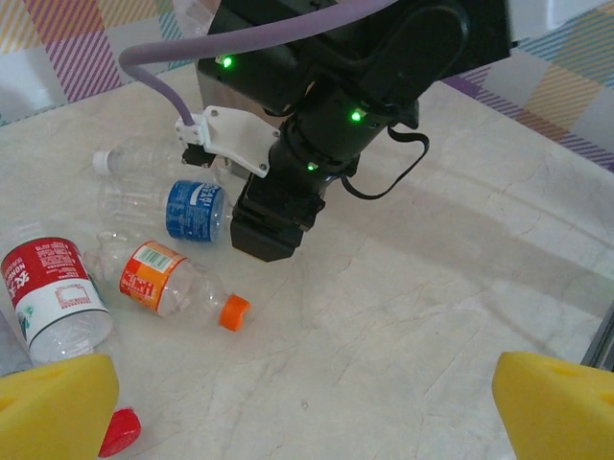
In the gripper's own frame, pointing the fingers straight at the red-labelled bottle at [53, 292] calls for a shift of 20.1 cm left and 10.4 cm down.
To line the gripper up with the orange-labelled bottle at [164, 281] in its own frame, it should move 11.9 cm left and 11.0 cm down.
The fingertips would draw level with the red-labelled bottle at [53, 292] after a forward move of 18.2 cm.
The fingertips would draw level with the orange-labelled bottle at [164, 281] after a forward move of 20.7 cm.
